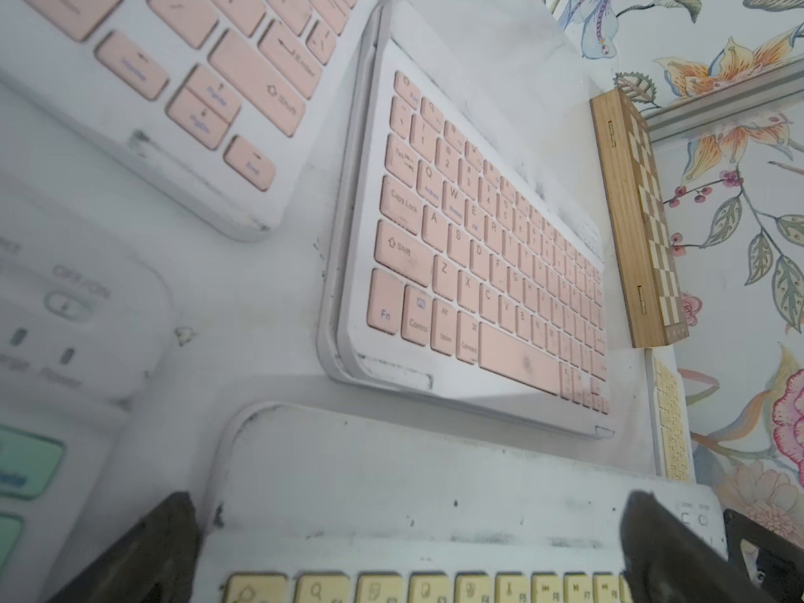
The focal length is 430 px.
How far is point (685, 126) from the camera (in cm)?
63.4
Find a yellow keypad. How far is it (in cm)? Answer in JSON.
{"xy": [471, 598], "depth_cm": 13.2}
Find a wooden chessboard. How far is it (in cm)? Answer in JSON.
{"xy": [630, 173], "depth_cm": 41.7}
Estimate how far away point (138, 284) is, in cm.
9.5
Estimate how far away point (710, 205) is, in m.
0.616
